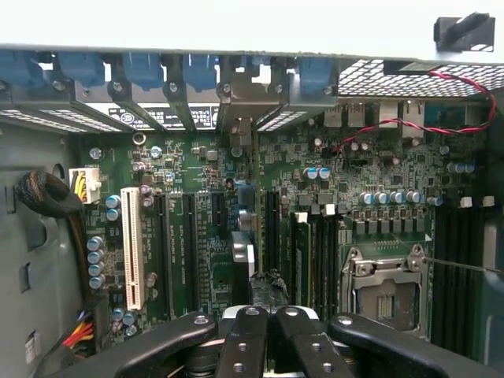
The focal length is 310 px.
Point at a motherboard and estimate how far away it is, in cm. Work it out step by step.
Location: (329, 214)
Opposite edges: (86, 229), (435, 225)
Size in pixels = √((435 - 86)² + (229 - 225)²) = 349 px
True size ≈ 27.4 cm
Depth = focal length × true size / size in pixels = 310 × 27.4 / 349 = 24.3 cm
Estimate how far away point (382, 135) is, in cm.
24.3
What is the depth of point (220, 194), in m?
0.23
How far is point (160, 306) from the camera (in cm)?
23.3
